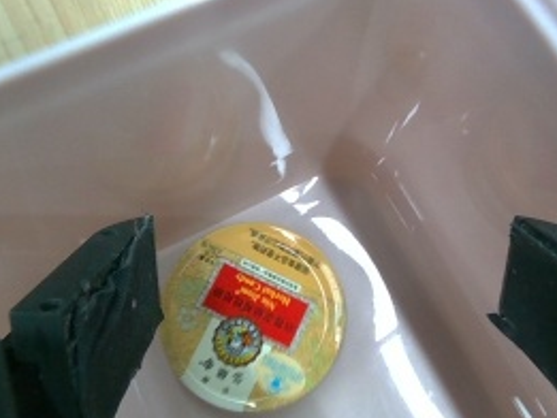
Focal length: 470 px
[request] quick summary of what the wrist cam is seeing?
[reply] A round gold candy tin with a red label lies in a glossy pale plastic bin, with dark gripper fingers on either side.
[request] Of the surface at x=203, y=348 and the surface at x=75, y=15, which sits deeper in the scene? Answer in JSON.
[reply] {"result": "surface at x=75, y=15"}
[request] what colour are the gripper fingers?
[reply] They're a very dark, blackish colour.
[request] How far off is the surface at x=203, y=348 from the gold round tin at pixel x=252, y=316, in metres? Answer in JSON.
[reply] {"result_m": 0.021}
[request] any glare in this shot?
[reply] Yes, bright reflections on the glossy plastic.
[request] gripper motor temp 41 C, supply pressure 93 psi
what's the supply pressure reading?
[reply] 93 psi
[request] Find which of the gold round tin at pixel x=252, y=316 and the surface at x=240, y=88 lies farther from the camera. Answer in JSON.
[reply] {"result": "gold round tin at pixel x=252, y=316"}
